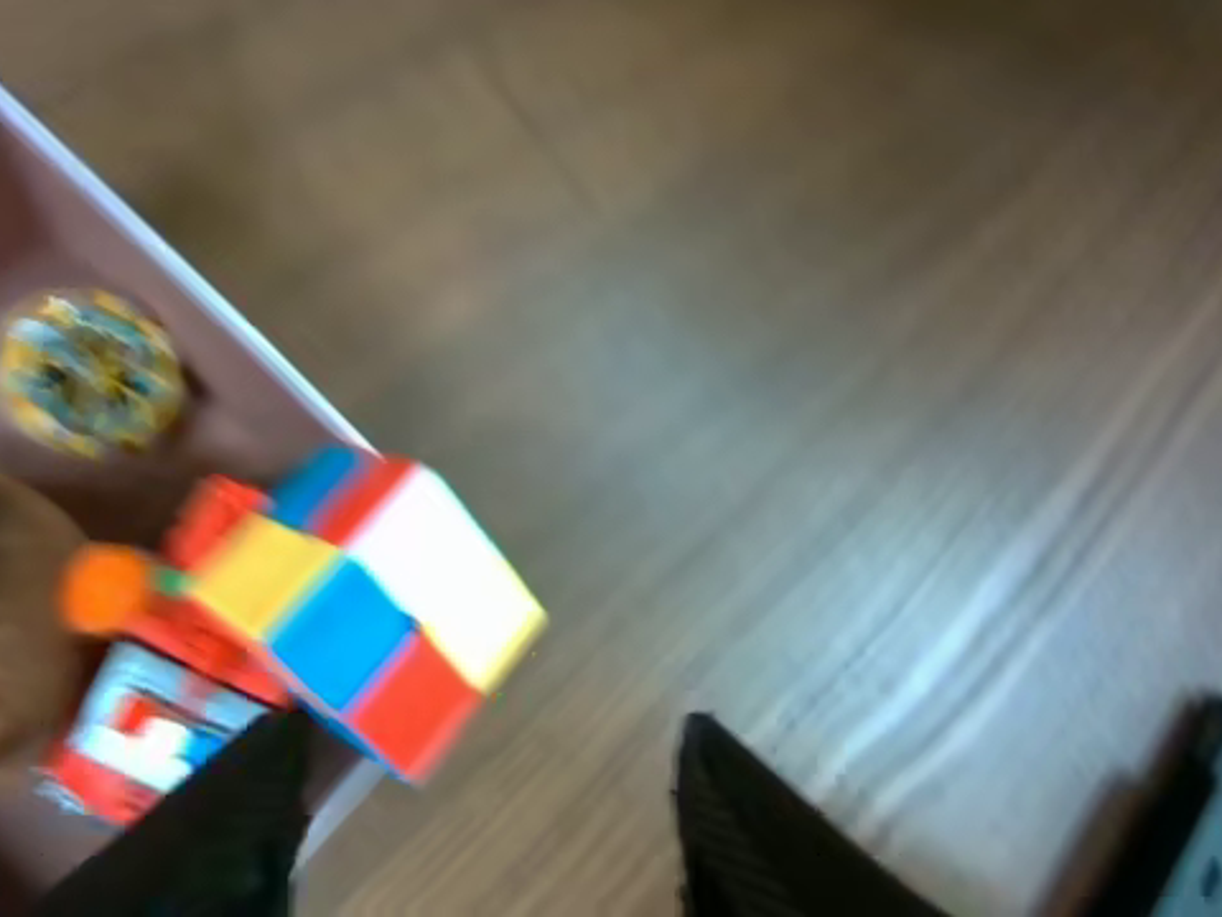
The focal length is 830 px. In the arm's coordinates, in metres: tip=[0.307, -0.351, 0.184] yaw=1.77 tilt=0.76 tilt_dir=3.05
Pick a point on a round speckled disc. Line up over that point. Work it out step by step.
Round speckled disc: at (85, 370)
Spot straight below the gripper: (388, 723)
Offset right in the image ≈ -0.084 m
Offset up in the image ≈ 0.099 m
Image right, in the arm's axes = (cos(yaw), sin(yaw)) = (cos(1.77), sin(1.77)) = (-0.198, 0.980)
Image up, in the arm's axes = (-sin(yaw), cos(yaw)) = (-0.980, -0.198)
Move = offset right * image right + offset up * image up = -0.084 * (-0.198, 0.980) + 0.099 * (-0.980, -0.198) = (-0.080, -0.102) m
Target = tip + move = (0.307, -0.351) + (-0.080, -0.102) = (0.227, -0.453) m
Length of the move = sqrt((-0.080)^2 + (-0.102)^2) = 0.130 m
Lined up to begin with (within 0.02 m)? 0.130 >= 0.02, so no
